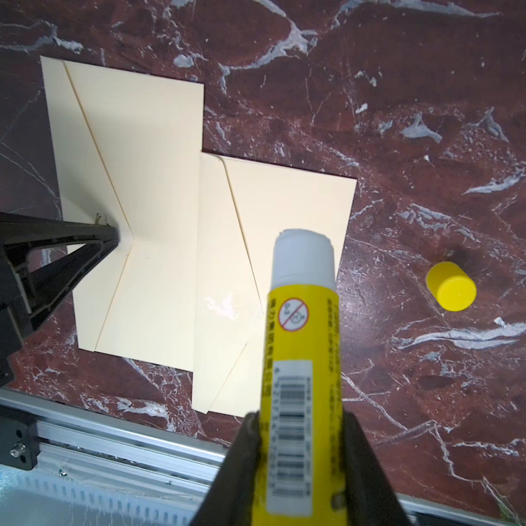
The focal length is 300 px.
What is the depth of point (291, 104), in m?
0.192
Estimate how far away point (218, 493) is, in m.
0.061
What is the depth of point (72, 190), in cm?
22.6
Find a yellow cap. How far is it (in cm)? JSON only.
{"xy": [452, 287], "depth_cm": 19.7}
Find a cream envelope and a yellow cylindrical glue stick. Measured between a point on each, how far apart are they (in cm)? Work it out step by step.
Cream envelope: pixel (125, 119), depth ≈ 20.5 cm
Yellow cylindrical glue stick: pixel (300, 477), depth ≈ 7.0 cm
Offset across the image ≈ 18.4 cm
Depth offset = 20.5 − 7.0 = 13.5 cm
Total distance = √(offset across the image² + depth offset²) = √(18.4² + 13.5²) = 22.8 cm
